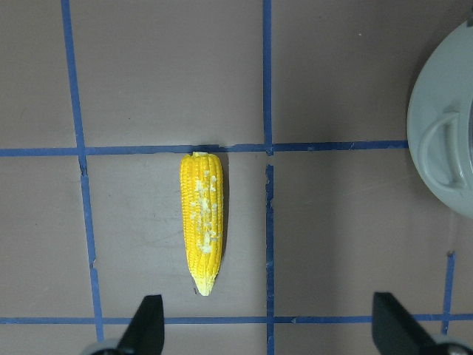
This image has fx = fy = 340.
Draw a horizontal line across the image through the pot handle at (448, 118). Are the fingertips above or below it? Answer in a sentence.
The fingertips appear below the pot handle at (448, 118) in the image.
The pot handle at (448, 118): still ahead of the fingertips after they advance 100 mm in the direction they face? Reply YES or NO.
YES
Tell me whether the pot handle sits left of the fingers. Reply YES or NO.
NO
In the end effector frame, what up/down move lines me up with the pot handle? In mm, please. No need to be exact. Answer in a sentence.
Shift 94 mm up to line up.
